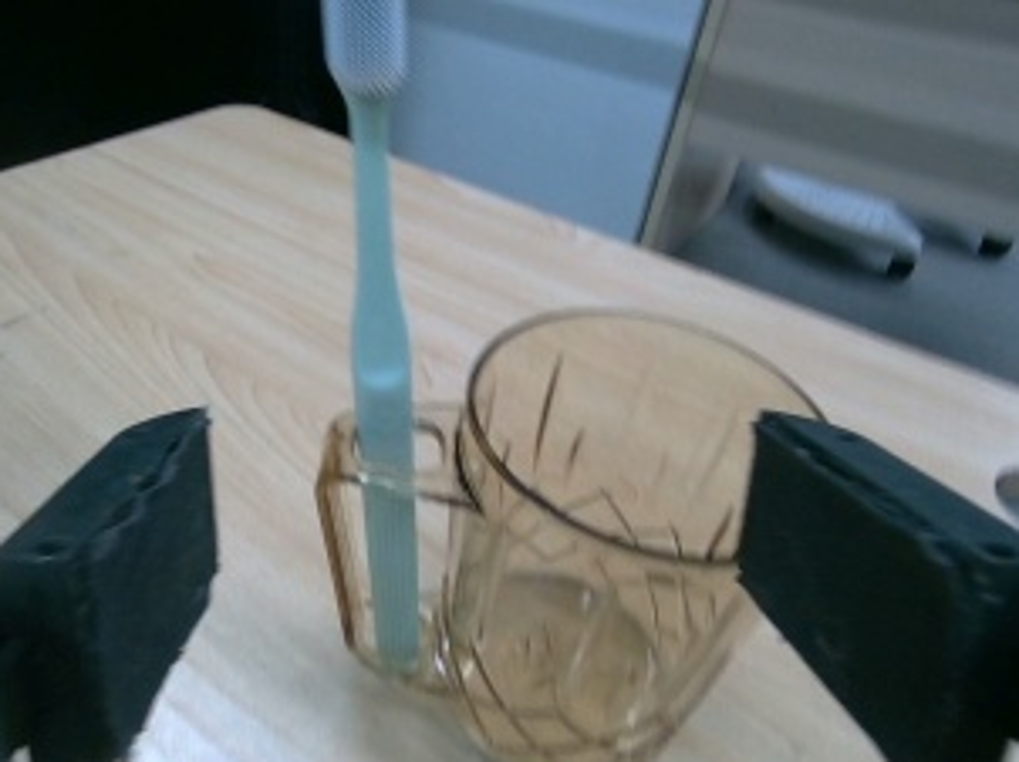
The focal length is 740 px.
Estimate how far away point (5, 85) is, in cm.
126.3
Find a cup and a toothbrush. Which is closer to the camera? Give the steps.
Cup: pixel (575, 487), depth ≈ 19.3 cm
Toothbrush: pixel (393, 531), depth ≈ 17.0 cm
Comparison: 17.0 < 19.3
Answer: toothbrush
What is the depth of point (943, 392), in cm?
34.4
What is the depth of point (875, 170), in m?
1.244
